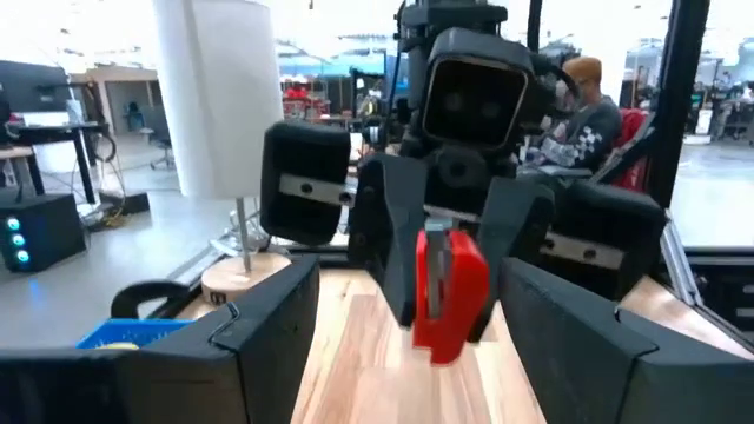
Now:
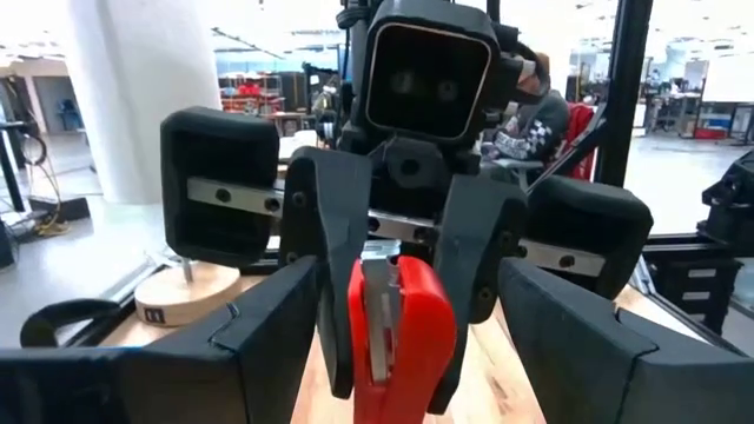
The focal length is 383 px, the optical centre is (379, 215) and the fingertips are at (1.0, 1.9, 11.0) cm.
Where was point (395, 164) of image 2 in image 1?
[445, 167]
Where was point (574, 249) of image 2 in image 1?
[596, 243]
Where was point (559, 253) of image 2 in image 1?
[582, 247]
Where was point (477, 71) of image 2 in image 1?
[515, 94]
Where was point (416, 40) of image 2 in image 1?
[466, 71]
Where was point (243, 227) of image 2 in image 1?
[320, 214]
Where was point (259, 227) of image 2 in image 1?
[332, 215]
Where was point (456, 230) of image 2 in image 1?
[494, 222]
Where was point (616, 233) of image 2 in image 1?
[632, 231]
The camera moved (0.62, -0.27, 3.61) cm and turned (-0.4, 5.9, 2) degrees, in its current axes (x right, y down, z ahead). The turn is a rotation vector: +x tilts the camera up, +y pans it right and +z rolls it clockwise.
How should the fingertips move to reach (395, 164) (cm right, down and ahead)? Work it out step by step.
Match in image 1: (445, 167)
Lens distortion: small
Corrected for the turn = (445, 167) rotated by (0.4, -5.9, -2) degrees = (403, 163)
Disparity in x = 403 - 395 = 8 px, too small to triangulate
Depth ≈ 15.7 cm
Right of the camera = (x - centre x) × depth / focal length = (395 - 379) × 15.7 / 383 = 0.7 cm
Down from the camera = (y - centre y) × depth / focal length = (164 - 215) × 15.7 / 383 = -2.1 cm
From the fingertips = (right, down, depth) - fingertips = (0.7, -2.1, 15.7) - (1.0, 1.9, 11.0) = (-0.3, -4.0, 4.7) cm
If I closed now, would that point be between the fingertips? no
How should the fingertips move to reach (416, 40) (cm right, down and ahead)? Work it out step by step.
Match in image 1: (466, 71)
Lens distortion: small
Corrected for the turn = (466, 71) rotated by (0.4, -5.9, -2) degrees = (421, 68)
Disparity in y = 68 - 40 = 28 px
Pixels from centre = 68 - 215 = -147 px
Depth = (focal length × move down - pixels from centre × move ahead) / disparity = (383 × (-0.27) - (-147) × 3.61) / 28 = (-103.41 - (-530.67)) / 28 = 427.26 / 28 = 15.3 cm
Right of the camera = (x - centre x) × depth / focal length = (416 - 379) × 15.3 / 383 = 1.5 cm
Down from the camera = (y - centre y) × depth / focal length = (40 - 215) × 15.3 / 383 = -7.0 cm
From the fingertips = (right, down, depth) - fingertips = (1.5, -7.0, 15.3) - (1.0, 1.9, 11.0) = (0.5, -8.9, 4.3) cm
If I closed now, would that point be between the fingertips? no
